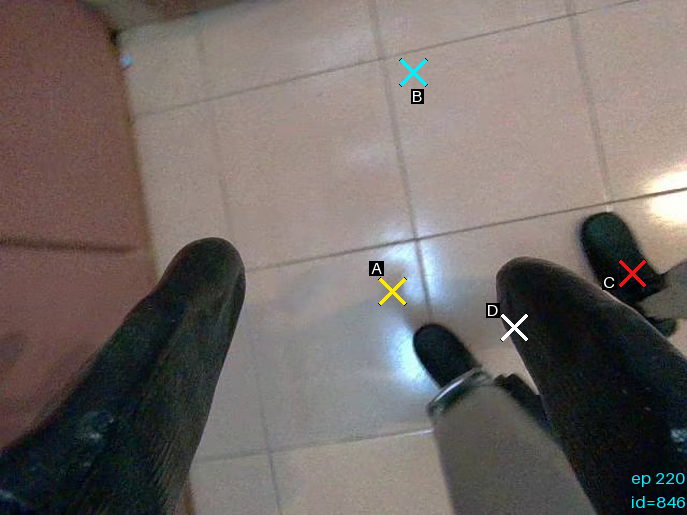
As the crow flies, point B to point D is 64 cm.
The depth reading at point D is 10 cm.
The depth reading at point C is 59 cm.
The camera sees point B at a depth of 66 cm.
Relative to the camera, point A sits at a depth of 66 cm.
